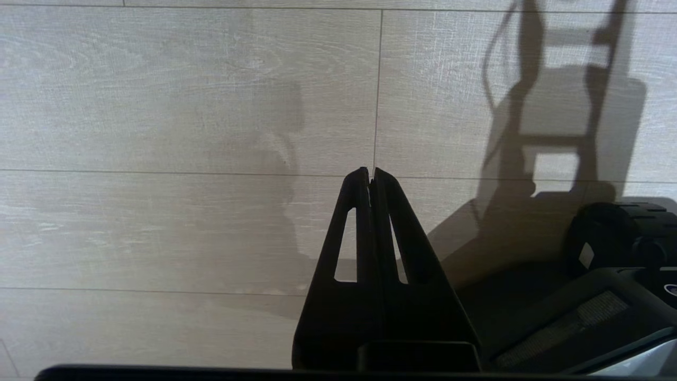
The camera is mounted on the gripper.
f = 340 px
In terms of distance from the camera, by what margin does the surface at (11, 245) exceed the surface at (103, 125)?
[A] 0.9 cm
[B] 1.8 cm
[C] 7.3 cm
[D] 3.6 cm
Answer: C
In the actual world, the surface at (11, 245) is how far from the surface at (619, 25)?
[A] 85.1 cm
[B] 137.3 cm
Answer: A
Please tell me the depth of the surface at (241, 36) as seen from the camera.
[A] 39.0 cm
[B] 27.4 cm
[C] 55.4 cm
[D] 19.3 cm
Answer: A
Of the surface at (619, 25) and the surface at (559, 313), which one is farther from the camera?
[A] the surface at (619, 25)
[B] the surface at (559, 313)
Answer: A
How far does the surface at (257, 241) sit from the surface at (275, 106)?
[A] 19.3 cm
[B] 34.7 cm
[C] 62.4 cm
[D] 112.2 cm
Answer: A
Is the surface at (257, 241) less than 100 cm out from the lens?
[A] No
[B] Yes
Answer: B
